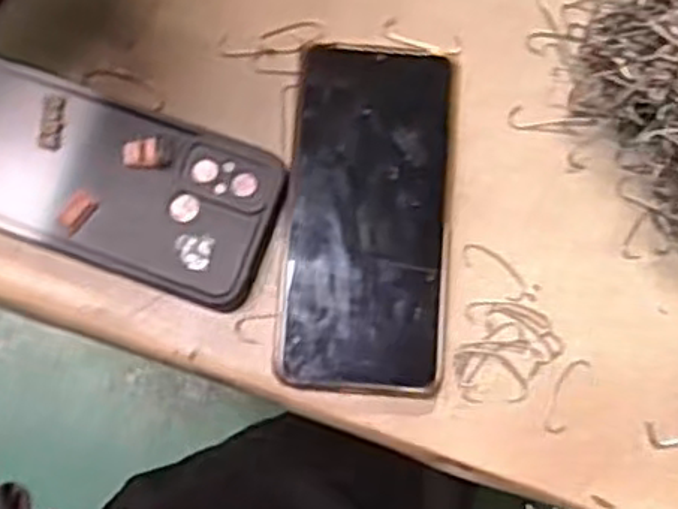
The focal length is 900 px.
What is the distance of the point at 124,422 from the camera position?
3.889 ft

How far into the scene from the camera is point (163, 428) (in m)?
1.181

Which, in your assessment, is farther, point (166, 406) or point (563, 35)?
point (166, 406)

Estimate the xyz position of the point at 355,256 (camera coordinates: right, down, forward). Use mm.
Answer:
(8, 1, 427)

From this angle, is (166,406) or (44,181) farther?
(166,406)

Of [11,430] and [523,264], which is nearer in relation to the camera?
[523,264]

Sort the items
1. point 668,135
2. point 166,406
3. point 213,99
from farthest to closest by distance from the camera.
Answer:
1. point 166,406
2. point 213,99
3. point 668,135

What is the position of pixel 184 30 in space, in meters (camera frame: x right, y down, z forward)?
(-0.078, -0.114, 0.457)

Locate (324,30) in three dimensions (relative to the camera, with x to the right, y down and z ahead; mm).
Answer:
(-8, -114, 459)

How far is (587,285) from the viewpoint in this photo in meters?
0.431

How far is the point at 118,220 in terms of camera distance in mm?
427

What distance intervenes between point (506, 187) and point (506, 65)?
0.212 ft

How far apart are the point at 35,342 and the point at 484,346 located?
916 mm

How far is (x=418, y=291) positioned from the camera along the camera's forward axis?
0.423 meters

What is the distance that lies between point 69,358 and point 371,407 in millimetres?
872

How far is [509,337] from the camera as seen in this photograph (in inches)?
16.89

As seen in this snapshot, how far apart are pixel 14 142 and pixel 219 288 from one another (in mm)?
122

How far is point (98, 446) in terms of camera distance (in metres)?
1.183

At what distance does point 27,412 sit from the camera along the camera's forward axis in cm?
119.4

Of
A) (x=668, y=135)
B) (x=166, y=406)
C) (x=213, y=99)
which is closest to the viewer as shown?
(x=668, y=135)

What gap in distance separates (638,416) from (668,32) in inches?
6.98

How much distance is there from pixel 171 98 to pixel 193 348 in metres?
0.127

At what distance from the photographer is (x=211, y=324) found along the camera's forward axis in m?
0.429
